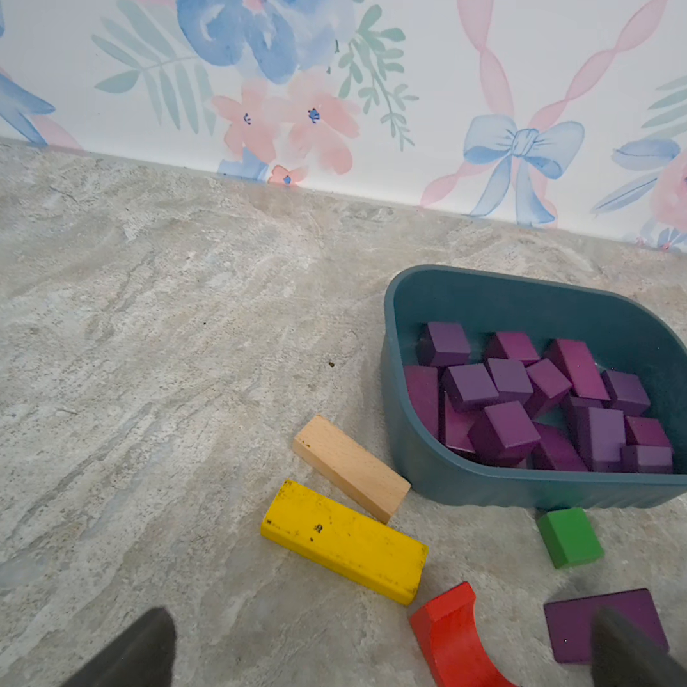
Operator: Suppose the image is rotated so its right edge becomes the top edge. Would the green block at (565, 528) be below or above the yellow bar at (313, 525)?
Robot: above
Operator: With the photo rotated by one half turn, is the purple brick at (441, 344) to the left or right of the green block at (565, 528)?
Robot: right
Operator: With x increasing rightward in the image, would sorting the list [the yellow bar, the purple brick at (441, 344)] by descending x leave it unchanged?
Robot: no
